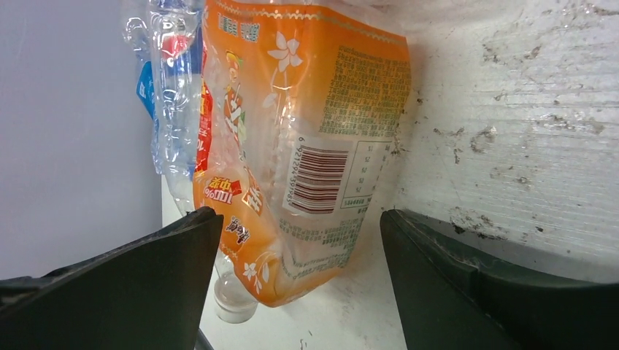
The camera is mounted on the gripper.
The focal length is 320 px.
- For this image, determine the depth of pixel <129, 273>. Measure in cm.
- around 7cm
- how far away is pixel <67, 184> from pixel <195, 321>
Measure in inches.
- around 18in
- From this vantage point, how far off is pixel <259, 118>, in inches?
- around 5in
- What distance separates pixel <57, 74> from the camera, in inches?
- around 17in
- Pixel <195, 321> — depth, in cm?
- around 12cm
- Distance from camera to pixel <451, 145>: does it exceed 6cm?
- yes
